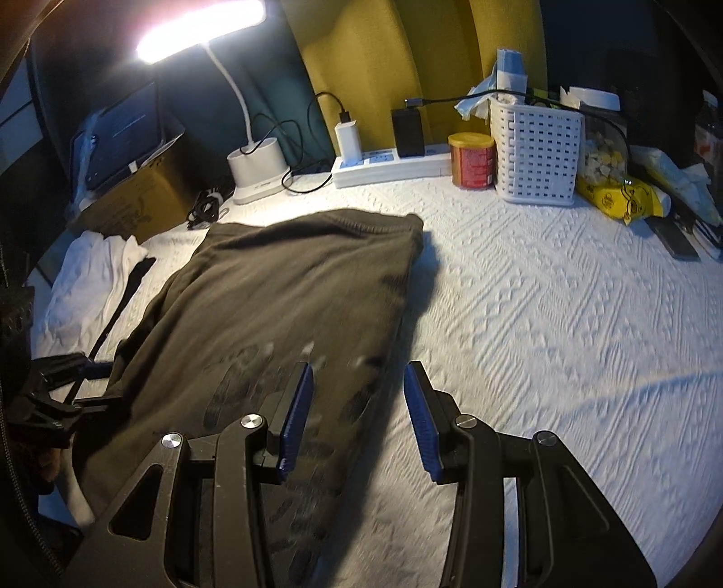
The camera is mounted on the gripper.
point <175, 453> distance from lens (mm):
57
Euclidean the white basket near <537, 154>–the red tin near <472, 161> (mm):
81
estimated depth of the black strap near <129, 293> (mm):
297
camera range to the cardboard box near <135, 199> (mm):
344
depth to point <436, 384> (mm):
157
depth to the power strip near <388, 168> (mm):
343
